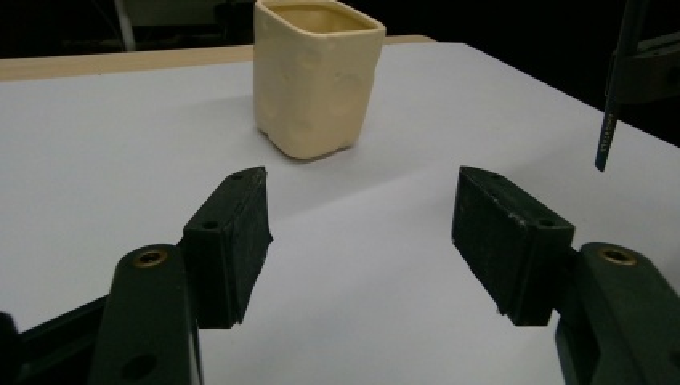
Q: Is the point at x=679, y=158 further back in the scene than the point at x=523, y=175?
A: Yes
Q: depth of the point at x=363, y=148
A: 33.5 cm.
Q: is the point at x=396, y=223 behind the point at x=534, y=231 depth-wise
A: Yes
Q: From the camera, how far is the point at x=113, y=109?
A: Roughly 31.4 cm.
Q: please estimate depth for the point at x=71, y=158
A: About 25.8 cm from the camera.
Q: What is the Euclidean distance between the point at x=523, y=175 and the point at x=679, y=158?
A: About 26.3 cm.
